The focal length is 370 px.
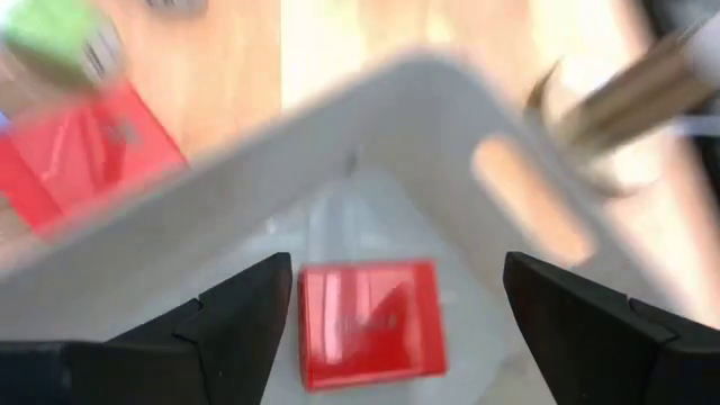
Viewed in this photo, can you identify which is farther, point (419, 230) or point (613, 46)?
point (613, 46)

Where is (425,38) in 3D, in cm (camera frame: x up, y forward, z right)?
(11.5, 25.1, 4.4)

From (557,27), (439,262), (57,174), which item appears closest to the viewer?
(57,174)

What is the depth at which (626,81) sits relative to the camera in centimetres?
19.9

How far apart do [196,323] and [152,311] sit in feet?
0.354

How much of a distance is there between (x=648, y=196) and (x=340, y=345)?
0.234 meters

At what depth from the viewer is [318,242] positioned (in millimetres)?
180

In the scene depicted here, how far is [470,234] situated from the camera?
19.6 cm

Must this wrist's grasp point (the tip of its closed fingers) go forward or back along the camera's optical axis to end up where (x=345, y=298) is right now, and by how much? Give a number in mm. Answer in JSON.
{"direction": "forward", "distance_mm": 41}

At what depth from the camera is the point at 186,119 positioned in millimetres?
183

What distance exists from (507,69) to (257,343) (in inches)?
10.20

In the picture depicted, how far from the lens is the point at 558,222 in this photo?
0.745 ft

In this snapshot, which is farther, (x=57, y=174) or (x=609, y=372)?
(x=57, y=174)

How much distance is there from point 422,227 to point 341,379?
90 millimetres

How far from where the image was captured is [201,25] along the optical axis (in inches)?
8.03

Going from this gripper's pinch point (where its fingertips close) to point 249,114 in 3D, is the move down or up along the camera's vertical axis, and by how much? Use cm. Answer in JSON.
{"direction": "up", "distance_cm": 6.7}

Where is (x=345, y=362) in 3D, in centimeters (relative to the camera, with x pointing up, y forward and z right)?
(-6.2, 14.3, -0.6)

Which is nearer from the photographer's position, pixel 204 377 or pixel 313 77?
pixel 204 377

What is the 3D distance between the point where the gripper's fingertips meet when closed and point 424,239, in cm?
9.0

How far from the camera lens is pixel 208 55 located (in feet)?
0.652

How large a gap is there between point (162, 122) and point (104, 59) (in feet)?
0.112

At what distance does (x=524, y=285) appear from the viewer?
0.094 m

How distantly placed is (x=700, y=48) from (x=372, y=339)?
0.198 m

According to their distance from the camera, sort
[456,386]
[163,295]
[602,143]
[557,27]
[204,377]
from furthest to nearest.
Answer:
[557,27] > [602,143] > [456,386] > [163,295] > [204,377]

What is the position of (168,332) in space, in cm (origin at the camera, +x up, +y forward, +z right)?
(-2.1, 6.0, -3.2)

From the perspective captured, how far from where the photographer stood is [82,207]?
0.131 metres

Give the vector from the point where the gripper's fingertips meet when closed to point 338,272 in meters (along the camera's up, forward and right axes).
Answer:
(-0.010, 0.043, -0.020)
